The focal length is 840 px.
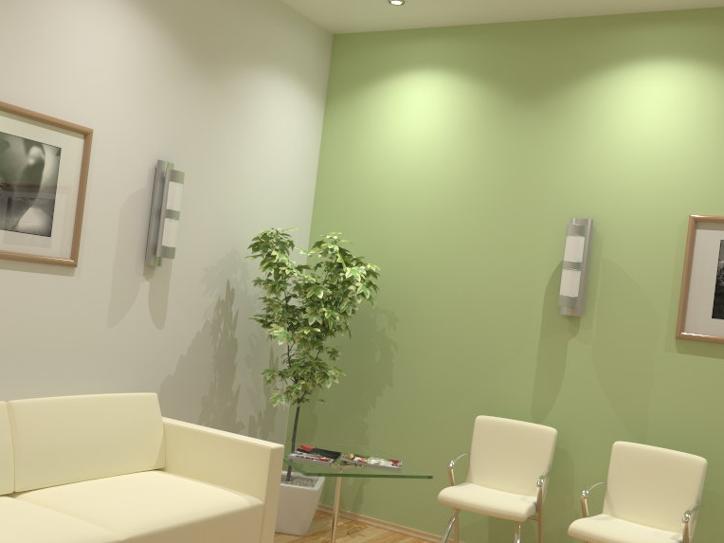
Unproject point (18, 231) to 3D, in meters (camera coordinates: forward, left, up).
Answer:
(3.86, 1.60, 0.18)

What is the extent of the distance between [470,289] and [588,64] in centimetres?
153

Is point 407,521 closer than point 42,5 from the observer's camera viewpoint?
No

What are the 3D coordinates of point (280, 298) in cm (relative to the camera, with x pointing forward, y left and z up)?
(508, 50, -17)

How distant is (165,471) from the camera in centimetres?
427

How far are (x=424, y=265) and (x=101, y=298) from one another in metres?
2.14

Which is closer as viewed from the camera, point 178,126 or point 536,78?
point 178,126

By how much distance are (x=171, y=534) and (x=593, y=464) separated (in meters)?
2.63

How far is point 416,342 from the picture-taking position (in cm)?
553

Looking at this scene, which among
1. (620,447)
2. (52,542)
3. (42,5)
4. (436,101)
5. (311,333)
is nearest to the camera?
(52,542)

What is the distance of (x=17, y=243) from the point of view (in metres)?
3.86

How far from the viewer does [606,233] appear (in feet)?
16.4

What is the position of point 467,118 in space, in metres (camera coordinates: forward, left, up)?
(5.49, -0.68, 0.99)

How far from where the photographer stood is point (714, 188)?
473 centimetres

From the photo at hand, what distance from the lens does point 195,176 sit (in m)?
4.90

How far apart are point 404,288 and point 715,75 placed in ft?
7.34

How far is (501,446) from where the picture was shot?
4.99 metres

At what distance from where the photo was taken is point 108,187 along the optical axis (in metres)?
4.33

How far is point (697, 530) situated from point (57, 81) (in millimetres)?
4075

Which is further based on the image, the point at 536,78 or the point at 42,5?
the point at 536,78

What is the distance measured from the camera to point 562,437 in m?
5.02

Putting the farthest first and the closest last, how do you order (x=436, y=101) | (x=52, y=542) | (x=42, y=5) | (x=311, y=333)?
(x=436, y=101), (x=311, y=333), (x=42, y=5), (x=52, y=542)

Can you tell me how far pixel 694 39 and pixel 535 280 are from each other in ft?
5.33
